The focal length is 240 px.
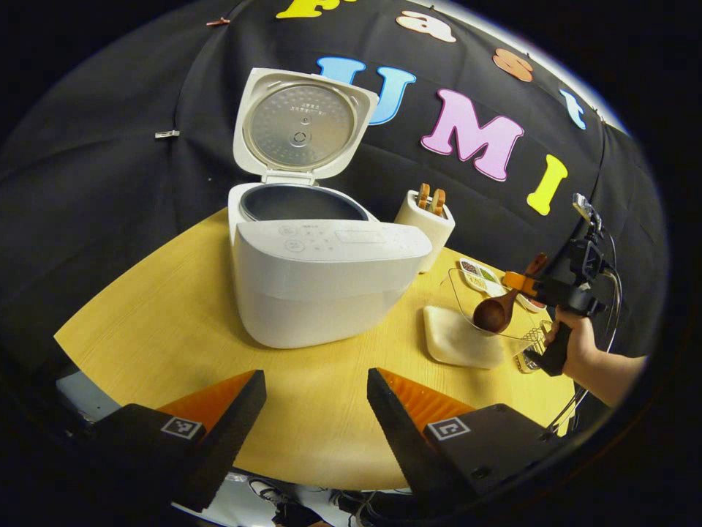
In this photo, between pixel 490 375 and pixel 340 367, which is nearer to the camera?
pixel 340 367

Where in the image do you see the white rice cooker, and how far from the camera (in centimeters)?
(319, 285), 20.0 centimeters

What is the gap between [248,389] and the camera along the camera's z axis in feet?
0.347

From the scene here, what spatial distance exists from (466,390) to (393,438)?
32.6cm

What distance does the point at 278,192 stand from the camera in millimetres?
382

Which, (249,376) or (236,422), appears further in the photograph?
(249,376)

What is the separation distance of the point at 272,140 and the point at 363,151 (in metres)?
0.425

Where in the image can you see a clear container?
(458,282)

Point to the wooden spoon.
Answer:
(495, 311)

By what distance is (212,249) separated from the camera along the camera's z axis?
16.37 inches

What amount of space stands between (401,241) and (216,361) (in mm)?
277

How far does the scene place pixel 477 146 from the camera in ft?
2.031

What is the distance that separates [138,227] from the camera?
0.572 m

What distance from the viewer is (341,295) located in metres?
0.221

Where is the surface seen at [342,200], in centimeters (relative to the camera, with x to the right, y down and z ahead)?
(-1.3, -12.9, 41.1)

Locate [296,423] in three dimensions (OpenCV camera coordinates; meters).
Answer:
(-0.053, 0.209, 0.204)

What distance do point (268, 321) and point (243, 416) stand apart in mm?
143

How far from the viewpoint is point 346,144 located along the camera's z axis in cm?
40.0

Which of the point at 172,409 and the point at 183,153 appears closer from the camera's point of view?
the point at 172,409

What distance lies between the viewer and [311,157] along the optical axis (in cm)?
39.7
